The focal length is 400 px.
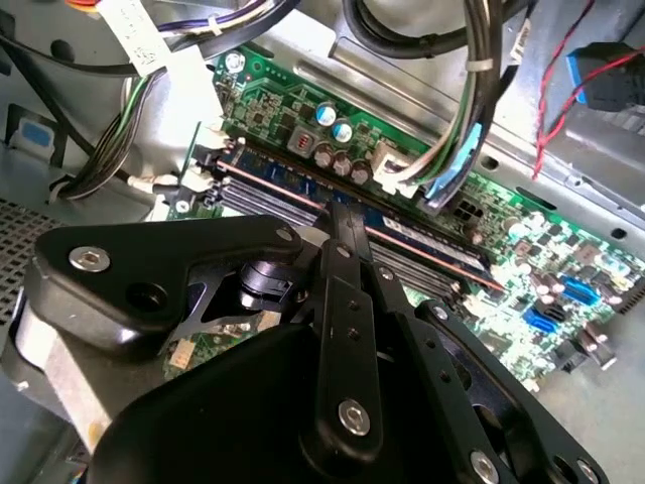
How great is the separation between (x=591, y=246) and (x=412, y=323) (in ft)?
0.522

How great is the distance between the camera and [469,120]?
0.123 m

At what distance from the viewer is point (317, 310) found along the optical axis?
0.294ft

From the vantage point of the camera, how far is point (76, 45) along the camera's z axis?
0.172m

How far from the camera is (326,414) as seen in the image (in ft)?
0.198

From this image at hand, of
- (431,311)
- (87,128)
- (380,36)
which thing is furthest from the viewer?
(87,128)

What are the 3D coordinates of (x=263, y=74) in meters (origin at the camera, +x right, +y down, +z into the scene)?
(-0.024, -0.071, 0.168)

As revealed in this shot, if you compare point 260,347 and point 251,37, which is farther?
point 251,37

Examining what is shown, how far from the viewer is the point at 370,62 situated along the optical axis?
0.571 ft

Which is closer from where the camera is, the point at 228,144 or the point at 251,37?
the point at 251,37

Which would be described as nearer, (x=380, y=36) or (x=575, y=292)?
(x=380, y=36)

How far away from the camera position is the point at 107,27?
168 mm

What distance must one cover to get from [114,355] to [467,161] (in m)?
0.133

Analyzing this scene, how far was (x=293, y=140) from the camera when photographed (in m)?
0.175

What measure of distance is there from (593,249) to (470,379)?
14.6 centimetres

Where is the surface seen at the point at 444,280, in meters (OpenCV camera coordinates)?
(0.065, 0.021, 0.209)

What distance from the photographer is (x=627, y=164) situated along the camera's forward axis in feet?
0.462

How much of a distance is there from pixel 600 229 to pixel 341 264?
0.569 feet

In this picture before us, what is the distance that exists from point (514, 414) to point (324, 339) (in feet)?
0.164

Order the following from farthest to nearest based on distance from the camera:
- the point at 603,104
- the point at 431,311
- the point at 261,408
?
1. the point at 603,104
2. the point at 431,311
3. the point at 261,408

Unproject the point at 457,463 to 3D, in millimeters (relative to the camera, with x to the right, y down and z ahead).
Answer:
(21, 35, 62)

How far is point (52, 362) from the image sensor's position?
0.066 metres

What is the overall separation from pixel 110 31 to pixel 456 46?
14.4 centimetres
